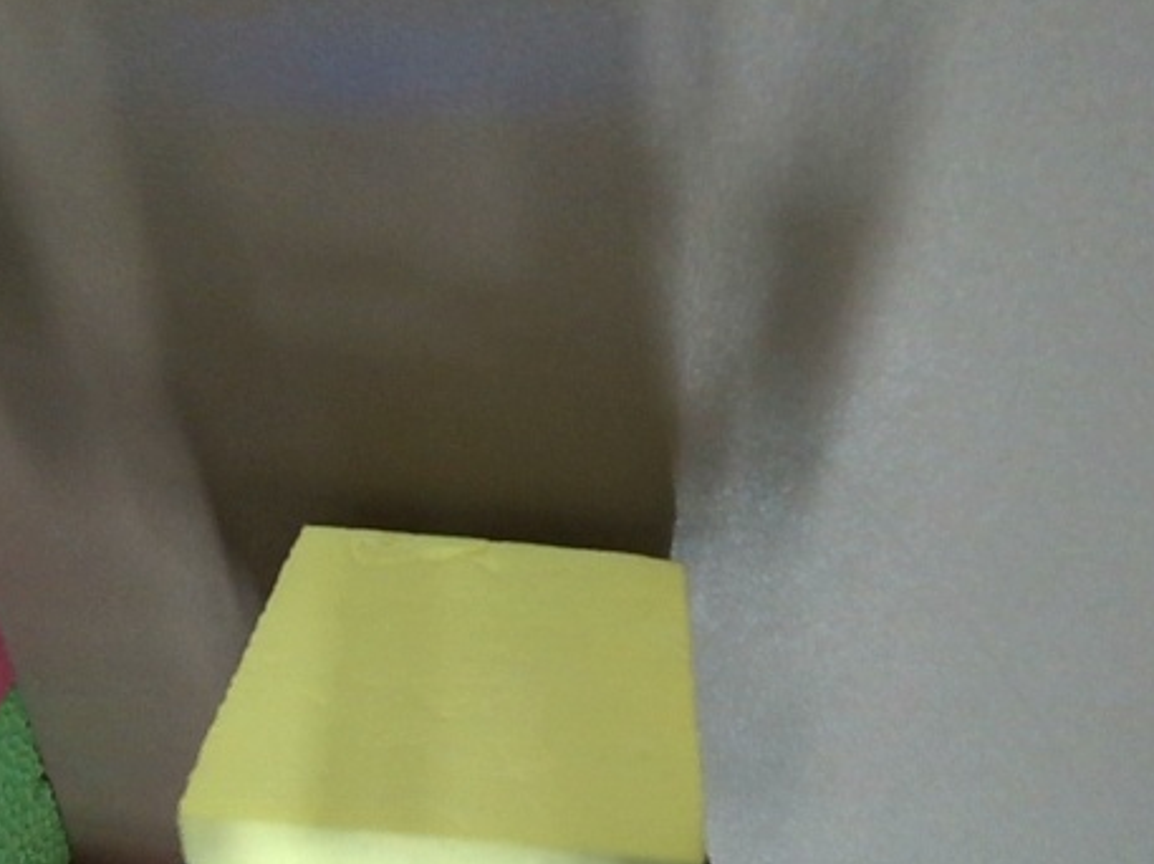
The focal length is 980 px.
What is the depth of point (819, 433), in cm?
15.0
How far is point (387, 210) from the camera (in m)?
0.137
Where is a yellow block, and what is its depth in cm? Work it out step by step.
Position in the image: (440, 812)
Edge pixels: (190, 784), (700, 834)
Apparent span = √((700 - 190)² + (834 - 784)²) = 512 px
True span ≈ 6.1 cm
Distance from the camera = focal length · true span / apparent span = 980 · 6.1 / 512 = 11.7 cm
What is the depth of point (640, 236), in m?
0.136
